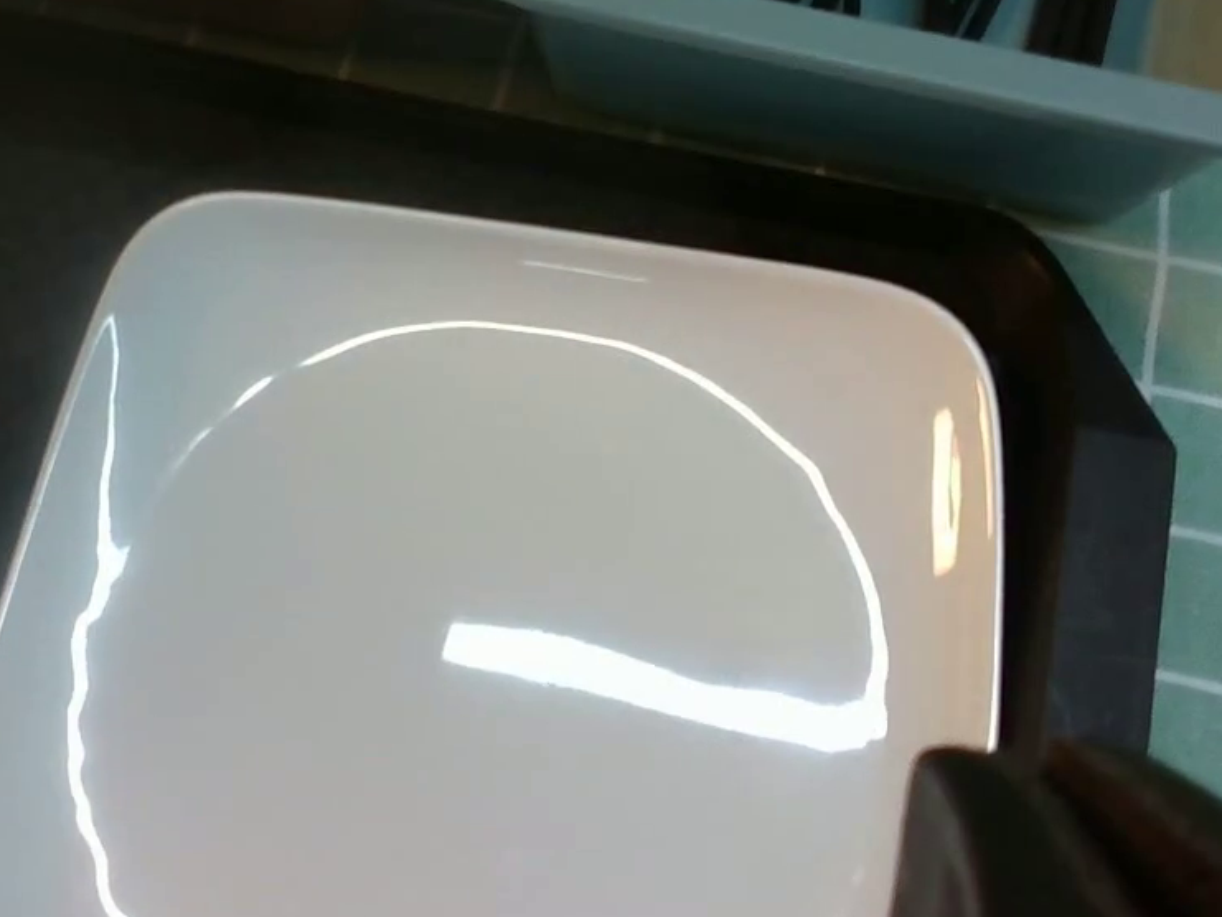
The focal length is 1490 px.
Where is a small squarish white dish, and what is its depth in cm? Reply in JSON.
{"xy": [498, 635], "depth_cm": 37.4}
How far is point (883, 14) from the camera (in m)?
0.46
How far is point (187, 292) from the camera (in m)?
0.40
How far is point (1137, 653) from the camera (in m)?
0.35
